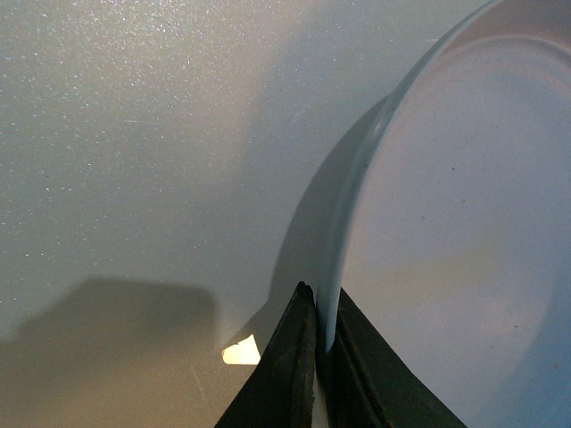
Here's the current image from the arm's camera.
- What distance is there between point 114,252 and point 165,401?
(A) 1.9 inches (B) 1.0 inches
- A
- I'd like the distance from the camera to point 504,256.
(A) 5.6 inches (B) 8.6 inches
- A
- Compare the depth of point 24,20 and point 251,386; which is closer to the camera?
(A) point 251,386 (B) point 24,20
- A
